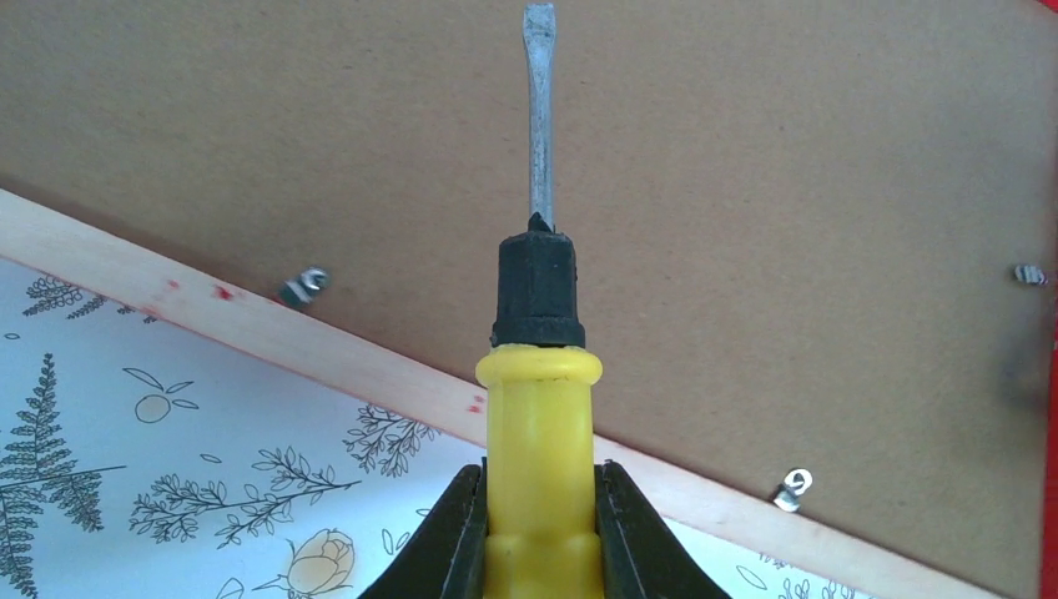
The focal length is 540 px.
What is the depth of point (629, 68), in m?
0.207
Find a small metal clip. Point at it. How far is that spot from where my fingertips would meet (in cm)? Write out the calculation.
Where the fingertips would meet: pixel (541, 493), depth: about 9.5 cm
Small metal clip: pixel (795, 486), depth: about 18.9 cm
Forward = object depth - fingertip depth = 18.9 - 9.5 = 9.4 cm
Right of the fingertips: about 9.1 cm
Down from the fingertips: about 3.2 cm
Distance = sqrt(forward^2 + right^2 + down^2) = sqrt(9.4^2 + 9.1^2 + 3.2^2) = 13.5 cm
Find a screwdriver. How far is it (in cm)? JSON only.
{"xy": [538, 373], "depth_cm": 7.5}
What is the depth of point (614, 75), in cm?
20.4
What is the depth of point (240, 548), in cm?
15.0
